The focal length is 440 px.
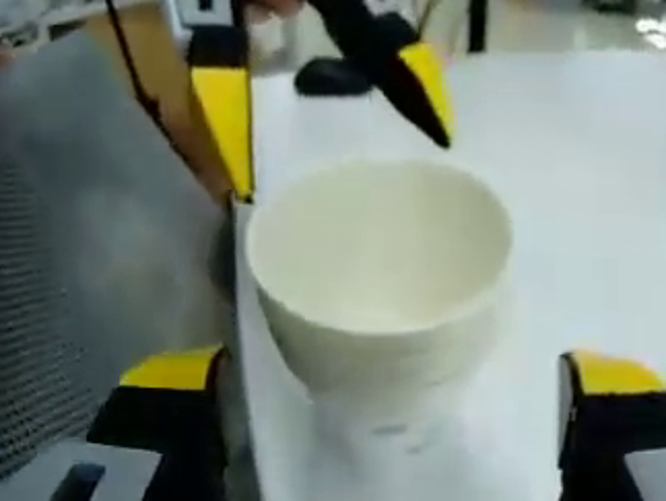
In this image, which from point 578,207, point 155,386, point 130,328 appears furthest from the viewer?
point 578,207

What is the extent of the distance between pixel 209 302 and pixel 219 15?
16.1 centimetres

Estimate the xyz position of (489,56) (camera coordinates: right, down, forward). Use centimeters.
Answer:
(22.6, -27.8, 56.2)

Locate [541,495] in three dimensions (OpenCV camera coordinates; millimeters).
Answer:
(82, 111, 152)

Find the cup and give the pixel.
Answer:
(378,277)

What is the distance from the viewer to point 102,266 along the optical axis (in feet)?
0.617

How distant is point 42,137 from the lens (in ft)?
0.556

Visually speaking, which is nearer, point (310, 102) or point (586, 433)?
point (586, 433)

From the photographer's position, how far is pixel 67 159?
0.183 meters

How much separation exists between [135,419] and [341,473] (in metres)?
0.118

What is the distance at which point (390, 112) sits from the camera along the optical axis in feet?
1.416

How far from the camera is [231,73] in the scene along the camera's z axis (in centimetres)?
16.2

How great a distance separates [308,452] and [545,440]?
106 millimetres

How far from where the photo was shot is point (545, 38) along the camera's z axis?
3172mm

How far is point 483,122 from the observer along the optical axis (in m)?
0.405

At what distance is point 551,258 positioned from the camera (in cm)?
25.8

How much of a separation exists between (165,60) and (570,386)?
6.458 feet

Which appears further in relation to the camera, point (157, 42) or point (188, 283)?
point (157, 42)
